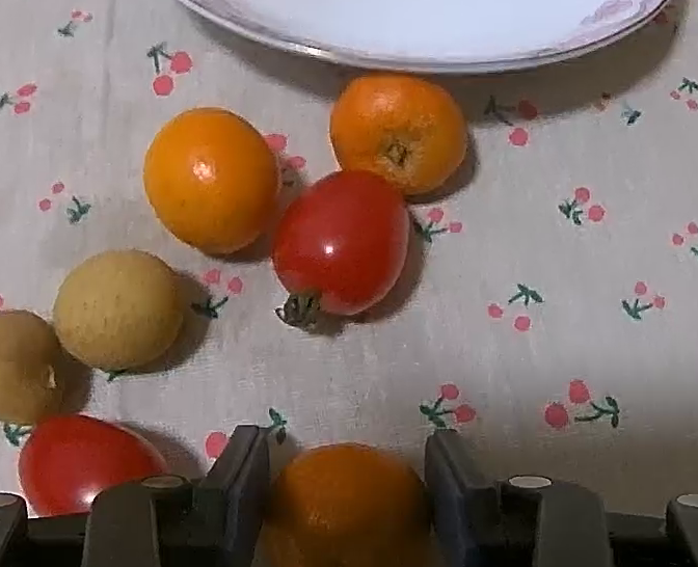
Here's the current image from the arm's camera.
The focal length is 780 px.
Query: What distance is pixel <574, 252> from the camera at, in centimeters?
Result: 20.2 cm
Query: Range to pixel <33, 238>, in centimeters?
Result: 19.5 cm
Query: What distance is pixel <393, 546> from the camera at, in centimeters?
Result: 13.6 cm
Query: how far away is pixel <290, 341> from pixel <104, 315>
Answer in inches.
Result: 1.8 in
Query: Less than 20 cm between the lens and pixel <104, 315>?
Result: Yes
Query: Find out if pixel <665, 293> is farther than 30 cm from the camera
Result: No
